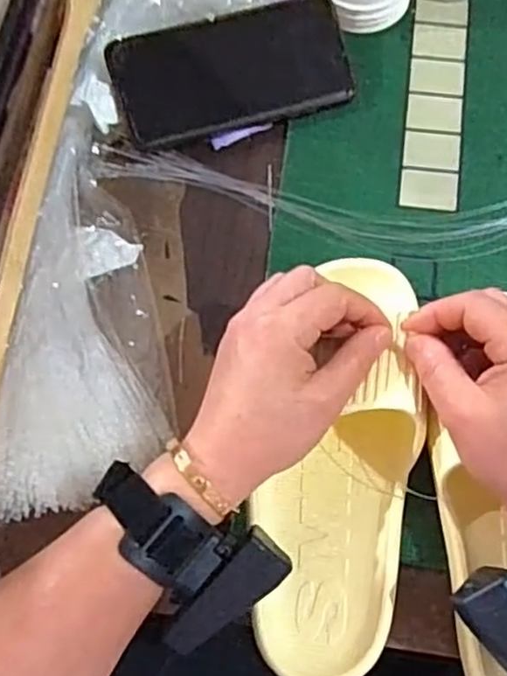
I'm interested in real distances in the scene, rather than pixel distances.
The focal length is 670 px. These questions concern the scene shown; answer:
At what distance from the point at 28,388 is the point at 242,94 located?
0.817ft

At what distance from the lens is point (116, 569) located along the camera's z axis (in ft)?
1.013

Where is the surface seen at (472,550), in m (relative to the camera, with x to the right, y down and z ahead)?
(0.122, 0.119, 0.358)

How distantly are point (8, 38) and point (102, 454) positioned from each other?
24.9 centimetres

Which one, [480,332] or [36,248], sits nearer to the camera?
[480,332]

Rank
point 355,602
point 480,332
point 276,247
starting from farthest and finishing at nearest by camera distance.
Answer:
point 276,247
point 355,602
point 480,332

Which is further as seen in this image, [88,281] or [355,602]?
[88,281]

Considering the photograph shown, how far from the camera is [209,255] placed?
46.3 centimetres

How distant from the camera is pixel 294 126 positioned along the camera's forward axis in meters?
0.487

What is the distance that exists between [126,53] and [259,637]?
0.387 meters

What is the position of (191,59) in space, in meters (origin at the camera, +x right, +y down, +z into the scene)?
(-0.040, -0.191, 0.493)

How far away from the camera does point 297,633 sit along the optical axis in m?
0.355

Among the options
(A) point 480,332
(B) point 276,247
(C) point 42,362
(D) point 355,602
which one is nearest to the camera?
(A) point 480,332

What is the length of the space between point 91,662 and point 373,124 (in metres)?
0.377

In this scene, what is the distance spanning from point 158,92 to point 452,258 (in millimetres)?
231

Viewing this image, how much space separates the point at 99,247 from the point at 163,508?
21.4cm

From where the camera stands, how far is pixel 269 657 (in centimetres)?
34.8

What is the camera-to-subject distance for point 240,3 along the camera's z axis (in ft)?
1.604

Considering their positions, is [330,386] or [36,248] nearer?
[330,386]

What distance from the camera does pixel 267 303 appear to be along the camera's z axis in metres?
0.347

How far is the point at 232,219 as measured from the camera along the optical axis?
18.53 inches

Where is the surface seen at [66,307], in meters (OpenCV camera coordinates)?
(-0.113, -0.017, 0.438)

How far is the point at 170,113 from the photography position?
0.488 meters
